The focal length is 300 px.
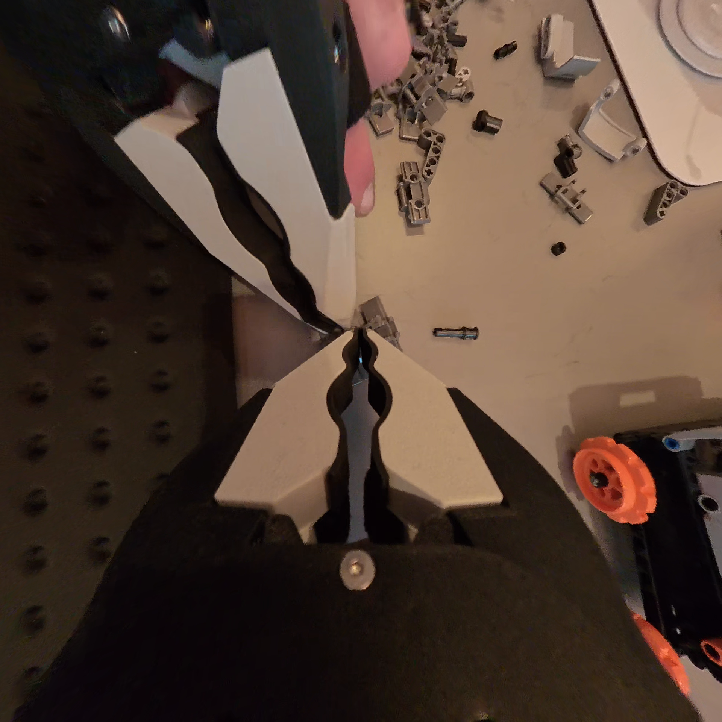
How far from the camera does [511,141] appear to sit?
0.196 metres

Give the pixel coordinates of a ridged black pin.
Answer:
[455,332]

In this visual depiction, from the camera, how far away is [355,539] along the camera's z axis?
0.504ft

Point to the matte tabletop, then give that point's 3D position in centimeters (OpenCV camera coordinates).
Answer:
[508,293], at (8.9, -4.1, 18.2)

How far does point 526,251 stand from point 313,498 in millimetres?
192

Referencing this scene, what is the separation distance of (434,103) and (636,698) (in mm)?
236

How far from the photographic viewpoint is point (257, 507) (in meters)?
0.063

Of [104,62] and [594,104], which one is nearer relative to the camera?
[104,62]

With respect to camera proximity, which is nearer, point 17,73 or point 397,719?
point 397,719

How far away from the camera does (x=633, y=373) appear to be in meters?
0.186

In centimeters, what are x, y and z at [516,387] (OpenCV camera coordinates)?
(9.0, 1.5, 17.5)

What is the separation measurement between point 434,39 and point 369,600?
26.8 centimetres

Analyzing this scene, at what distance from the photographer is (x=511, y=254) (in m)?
0.186

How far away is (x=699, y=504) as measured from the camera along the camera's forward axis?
13.8 cm

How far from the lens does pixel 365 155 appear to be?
11.2 centimetres

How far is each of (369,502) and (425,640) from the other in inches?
4.68

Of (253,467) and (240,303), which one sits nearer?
(253,467)

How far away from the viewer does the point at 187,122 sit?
9.3cm

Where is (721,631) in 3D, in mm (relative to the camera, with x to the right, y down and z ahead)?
(159, 119, 134)
